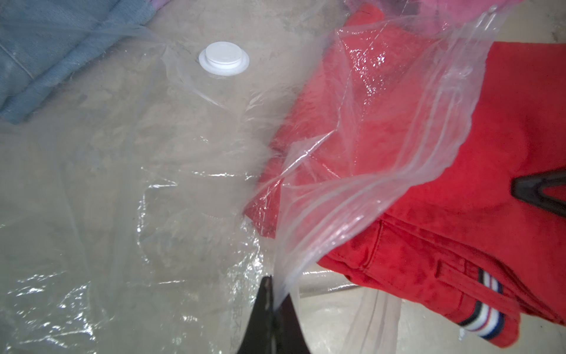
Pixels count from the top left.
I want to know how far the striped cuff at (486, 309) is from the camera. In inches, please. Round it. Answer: Approximately 6 inches
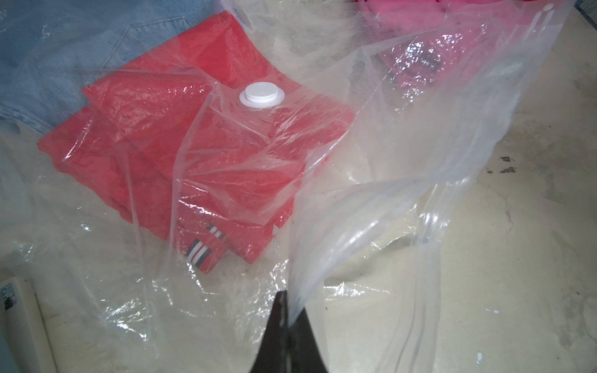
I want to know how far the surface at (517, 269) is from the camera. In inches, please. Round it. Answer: Approximately 10 inches
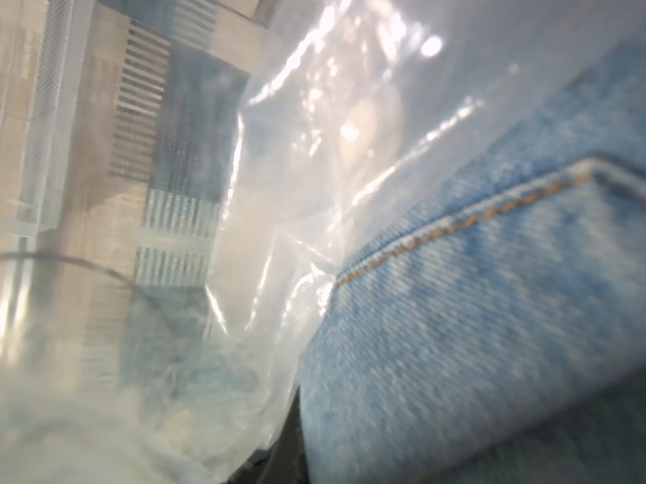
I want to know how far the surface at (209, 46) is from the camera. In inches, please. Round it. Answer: Approximately 21 inches
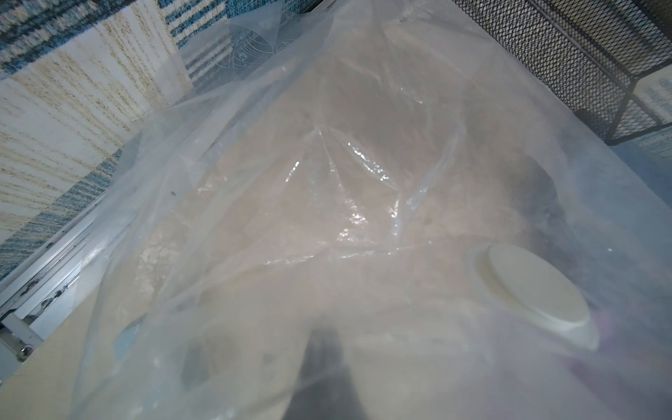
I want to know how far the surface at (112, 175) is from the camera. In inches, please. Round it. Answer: Approximately 10 inches
